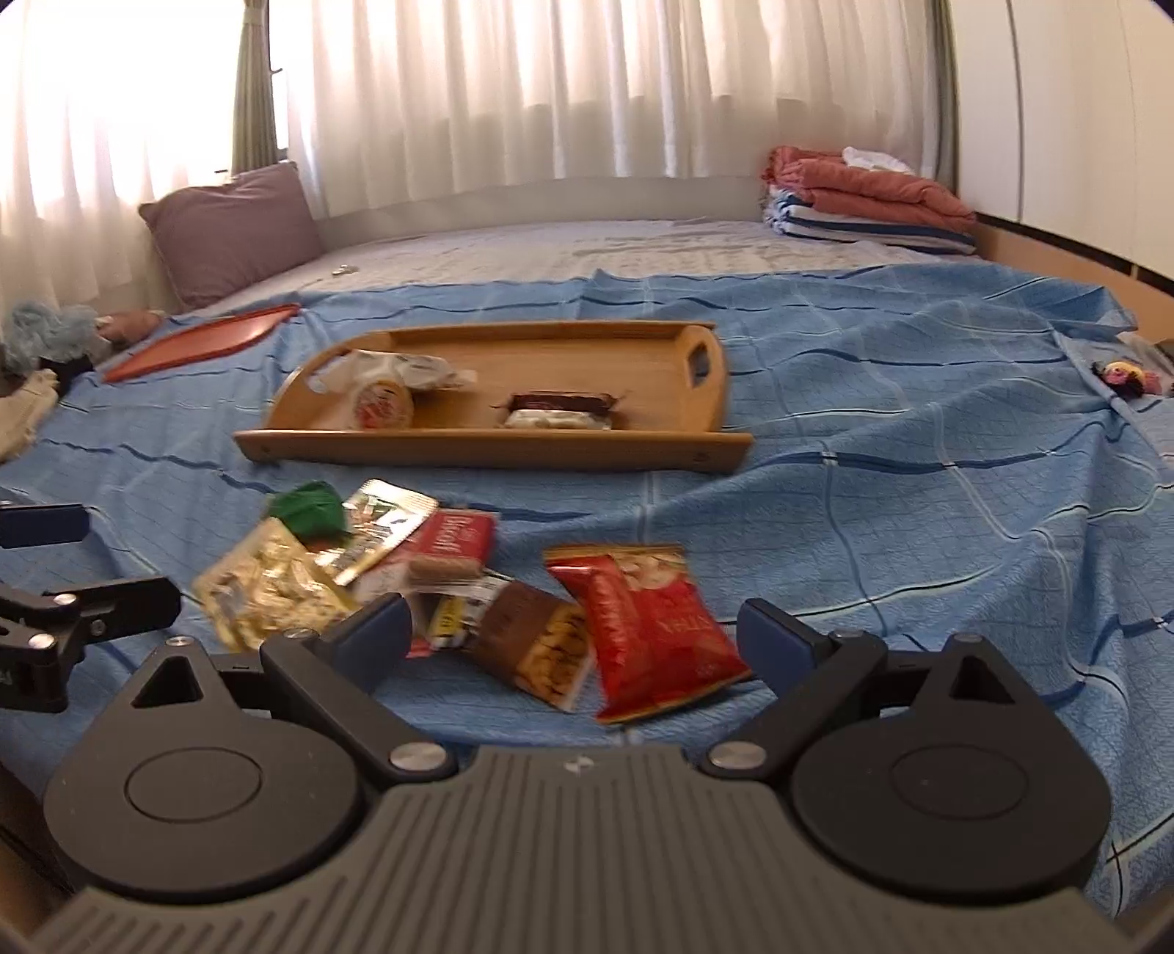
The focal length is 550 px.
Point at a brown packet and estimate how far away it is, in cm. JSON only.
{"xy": [536, 646], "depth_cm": 20.3}
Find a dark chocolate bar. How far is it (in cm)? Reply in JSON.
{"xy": [562, 402], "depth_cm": 37.1}
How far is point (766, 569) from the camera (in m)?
0.245
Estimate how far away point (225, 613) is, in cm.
22.3
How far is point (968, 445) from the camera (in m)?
0.318
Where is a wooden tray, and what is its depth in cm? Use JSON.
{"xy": [727, 448], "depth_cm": 31.5}
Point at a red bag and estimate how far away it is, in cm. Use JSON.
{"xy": [654, 632], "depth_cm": 17.8}
